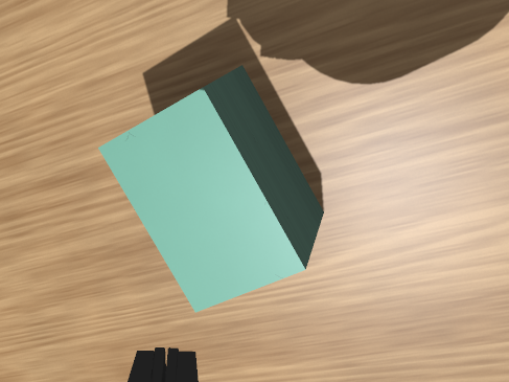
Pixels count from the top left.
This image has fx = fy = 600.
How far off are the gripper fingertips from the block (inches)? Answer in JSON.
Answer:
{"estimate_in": 4.3}
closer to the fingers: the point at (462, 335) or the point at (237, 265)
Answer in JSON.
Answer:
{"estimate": "point at (237, 265)"}
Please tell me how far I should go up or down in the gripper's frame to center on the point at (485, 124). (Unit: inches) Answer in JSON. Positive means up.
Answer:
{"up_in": 0.1}
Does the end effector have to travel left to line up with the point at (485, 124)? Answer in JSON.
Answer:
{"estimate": false}
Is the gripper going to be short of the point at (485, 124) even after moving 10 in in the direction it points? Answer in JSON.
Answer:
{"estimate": false}
